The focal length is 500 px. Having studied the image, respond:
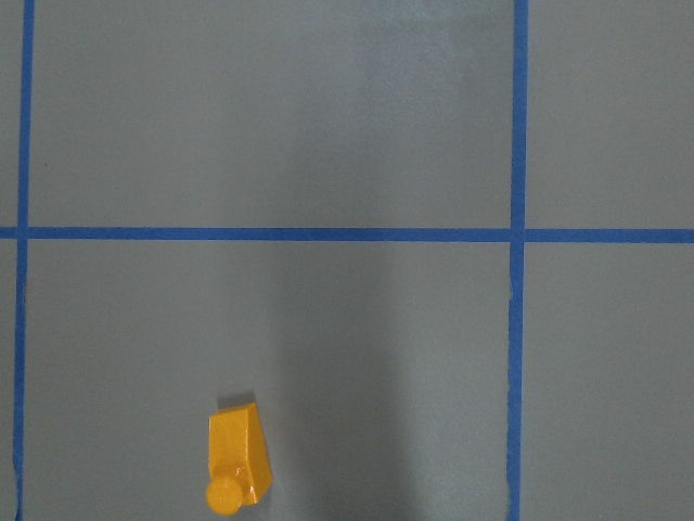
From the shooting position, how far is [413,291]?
379 millimetres

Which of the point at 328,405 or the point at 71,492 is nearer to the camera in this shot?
the point at 328,405

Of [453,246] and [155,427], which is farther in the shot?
[155,427]

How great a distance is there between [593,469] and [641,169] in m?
0.22

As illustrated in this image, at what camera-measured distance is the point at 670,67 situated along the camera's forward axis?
35.5 cm

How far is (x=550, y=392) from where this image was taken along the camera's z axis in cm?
36.6

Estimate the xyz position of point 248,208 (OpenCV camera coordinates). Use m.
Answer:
(-0.079, -0.039, 0.396)

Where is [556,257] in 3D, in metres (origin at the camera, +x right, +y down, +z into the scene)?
(0.152, -0.001, 0.366)

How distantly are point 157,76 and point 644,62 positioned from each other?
0.37 meters

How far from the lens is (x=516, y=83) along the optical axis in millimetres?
369

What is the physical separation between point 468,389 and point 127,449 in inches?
10.97

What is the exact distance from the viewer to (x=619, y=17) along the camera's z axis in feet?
1.18

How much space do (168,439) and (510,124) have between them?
362 millimetres

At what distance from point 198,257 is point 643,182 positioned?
0.34m

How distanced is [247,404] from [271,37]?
289 millimetres

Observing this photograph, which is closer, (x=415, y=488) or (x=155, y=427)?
(x=415, y=488)

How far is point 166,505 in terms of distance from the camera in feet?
1.33

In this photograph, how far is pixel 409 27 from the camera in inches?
14.95

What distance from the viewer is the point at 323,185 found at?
1.273ft

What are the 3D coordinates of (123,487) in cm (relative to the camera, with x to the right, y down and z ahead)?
(-18.4, 18.7, 40.9)

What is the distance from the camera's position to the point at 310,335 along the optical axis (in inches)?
15.33
